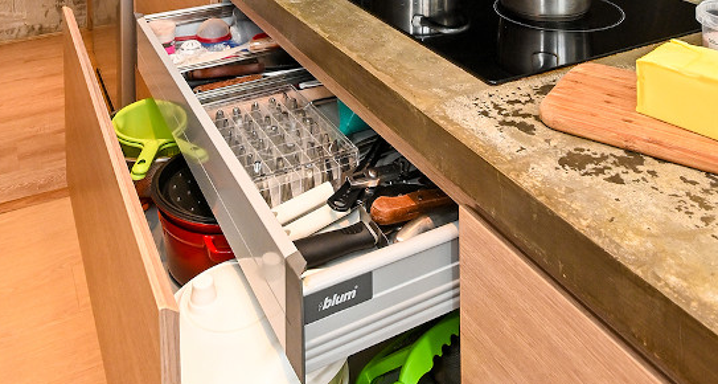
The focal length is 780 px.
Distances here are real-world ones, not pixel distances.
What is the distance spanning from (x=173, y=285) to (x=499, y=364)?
713 millimetres

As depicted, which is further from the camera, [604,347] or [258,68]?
[258,68]

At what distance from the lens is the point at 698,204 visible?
0.65 m

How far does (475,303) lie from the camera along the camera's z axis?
2.75 feet

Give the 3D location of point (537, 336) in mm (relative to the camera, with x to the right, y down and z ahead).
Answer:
(167, 136, 730)

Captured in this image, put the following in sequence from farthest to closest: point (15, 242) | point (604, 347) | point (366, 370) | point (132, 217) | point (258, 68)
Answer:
point (15, 242)
point (258, 68)
point (366, 370)
point (132, 217)
point (604, 347)

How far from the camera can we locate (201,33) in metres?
1.54

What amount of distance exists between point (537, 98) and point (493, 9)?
14.5 inches

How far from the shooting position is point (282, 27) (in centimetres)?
123

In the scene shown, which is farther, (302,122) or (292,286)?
(302,122)

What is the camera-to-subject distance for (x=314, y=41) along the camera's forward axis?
1.11 metres

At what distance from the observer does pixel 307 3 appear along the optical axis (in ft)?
4.00

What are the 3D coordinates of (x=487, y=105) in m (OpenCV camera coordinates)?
(0.14, -0.09, 0.84)

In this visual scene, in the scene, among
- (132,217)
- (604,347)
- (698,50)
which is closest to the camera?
(604,347)

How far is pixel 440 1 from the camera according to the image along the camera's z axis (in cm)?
122

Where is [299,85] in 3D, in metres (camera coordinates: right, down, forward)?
(-0.10, -0.18, 1.34)

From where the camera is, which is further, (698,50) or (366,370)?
(366,370)

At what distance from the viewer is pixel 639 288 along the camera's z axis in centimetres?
57

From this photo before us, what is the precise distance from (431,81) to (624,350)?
0.40 m

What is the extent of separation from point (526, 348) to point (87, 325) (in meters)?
1.44

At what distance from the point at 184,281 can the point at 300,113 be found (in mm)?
351

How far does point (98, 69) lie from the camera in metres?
3.01

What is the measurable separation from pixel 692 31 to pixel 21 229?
1.96m
